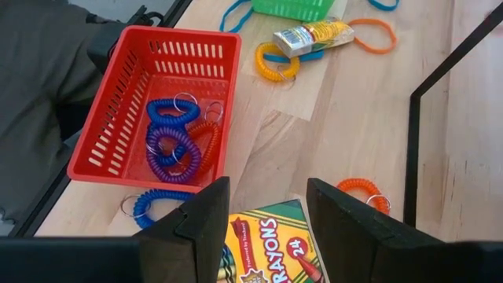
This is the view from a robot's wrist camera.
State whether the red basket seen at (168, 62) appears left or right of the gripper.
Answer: left
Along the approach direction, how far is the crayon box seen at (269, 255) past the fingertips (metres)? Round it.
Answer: ~0.05 metres
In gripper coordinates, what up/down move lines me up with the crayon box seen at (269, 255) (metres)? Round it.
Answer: 0.09 metres down
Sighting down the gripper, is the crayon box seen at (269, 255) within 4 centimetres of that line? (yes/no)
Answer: no
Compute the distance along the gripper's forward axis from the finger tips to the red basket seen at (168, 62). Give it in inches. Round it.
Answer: ~7 inches
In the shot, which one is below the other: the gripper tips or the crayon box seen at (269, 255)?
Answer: the crayon box seen at (269, 255)
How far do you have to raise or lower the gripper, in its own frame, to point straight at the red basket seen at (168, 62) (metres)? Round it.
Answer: 0.04 metres up
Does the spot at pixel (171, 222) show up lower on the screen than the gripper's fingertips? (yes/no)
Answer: yes
